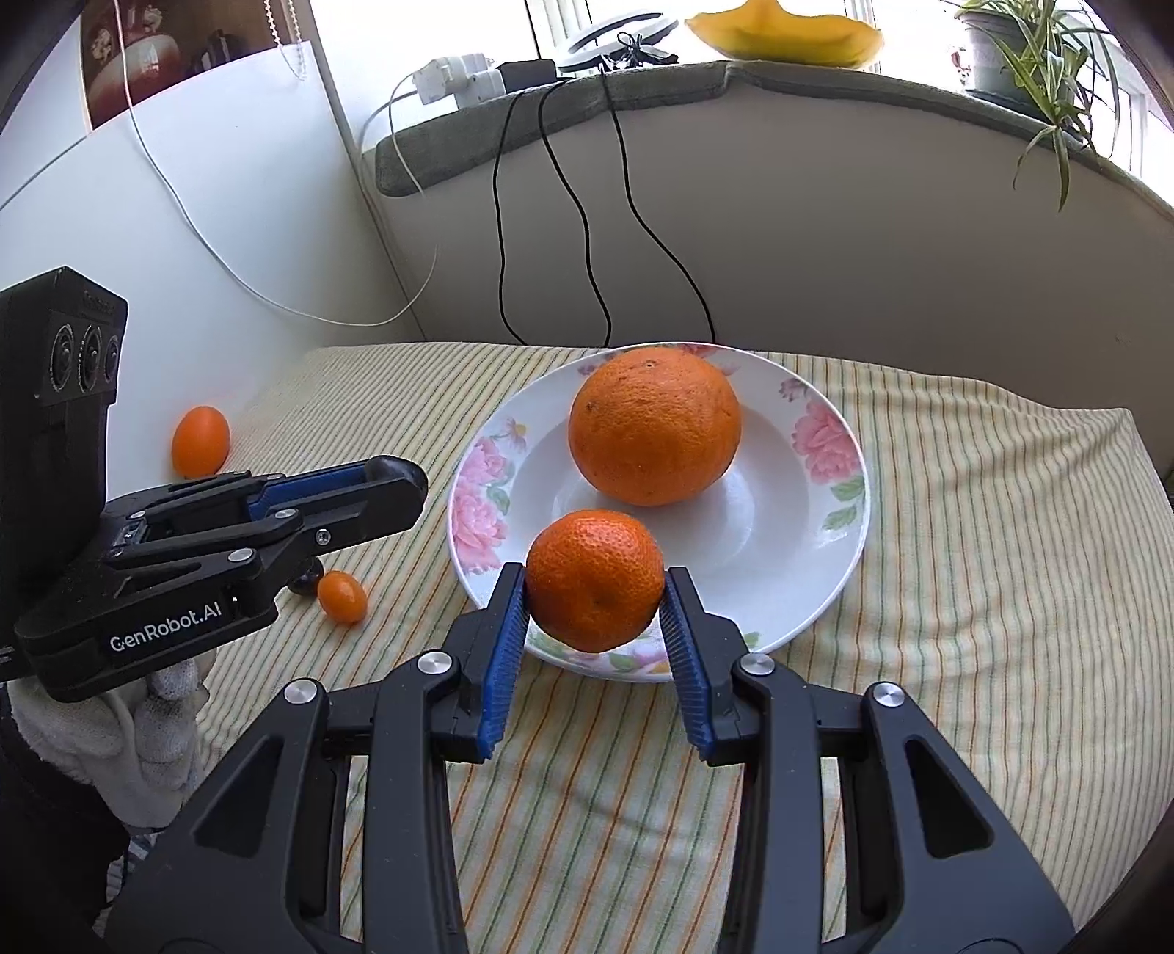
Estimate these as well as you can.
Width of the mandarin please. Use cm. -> 3.3
